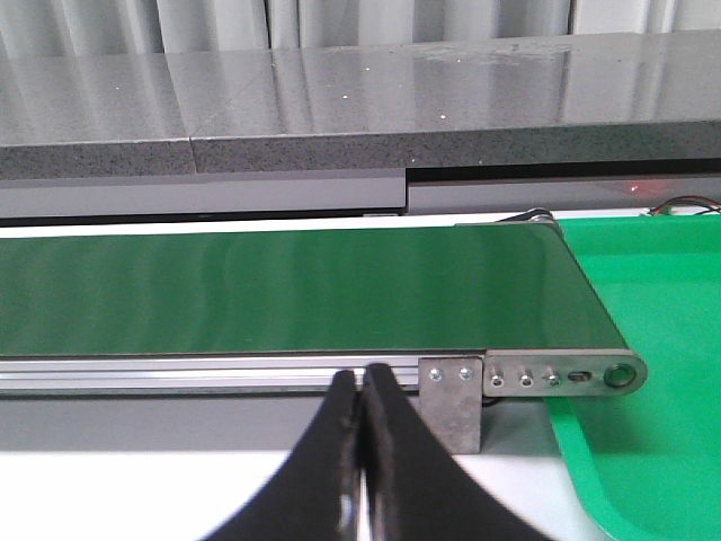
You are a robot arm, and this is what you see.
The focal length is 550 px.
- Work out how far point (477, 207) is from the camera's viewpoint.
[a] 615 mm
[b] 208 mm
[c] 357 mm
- [a]
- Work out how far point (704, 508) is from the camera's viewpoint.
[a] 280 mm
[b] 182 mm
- [a]
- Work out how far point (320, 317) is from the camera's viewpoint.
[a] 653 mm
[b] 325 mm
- [b]
